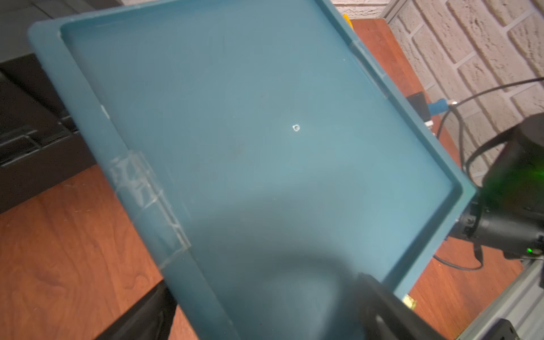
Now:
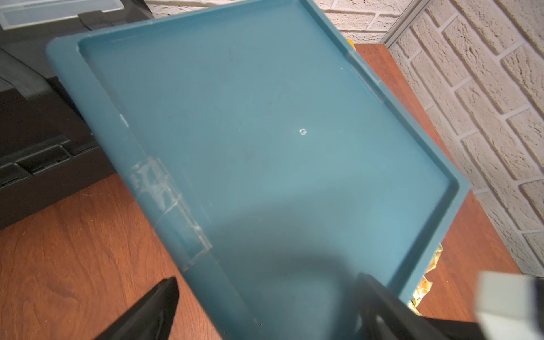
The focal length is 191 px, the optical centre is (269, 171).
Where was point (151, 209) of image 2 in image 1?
moved
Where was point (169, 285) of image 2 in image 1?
on the gripper
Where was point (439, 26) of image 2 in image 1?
out of view
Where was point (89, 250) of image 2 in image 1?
[74, 240]
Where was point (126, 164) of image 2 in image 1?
moved
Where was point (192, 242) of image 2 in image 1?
moved
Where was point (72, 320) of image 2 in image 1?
[61, 307]
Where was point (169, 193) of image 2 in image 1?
moved
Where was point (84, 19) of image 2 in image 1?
out of view
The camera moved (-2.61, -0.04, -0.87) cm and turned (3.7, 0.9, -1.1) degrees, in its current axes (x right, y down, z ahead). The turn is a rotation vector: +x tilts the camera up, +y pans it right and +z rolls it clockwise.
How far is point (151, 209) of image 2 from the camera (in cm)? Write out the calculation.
Same point in image 1: it moved, so can't triangulate
Depth ≈ 7.9 cm
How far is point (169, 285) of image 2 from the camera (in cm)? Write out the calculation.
Same point in image 1: it moves with the camera, so can't triangulate
Depth ≈ 8.5 cm
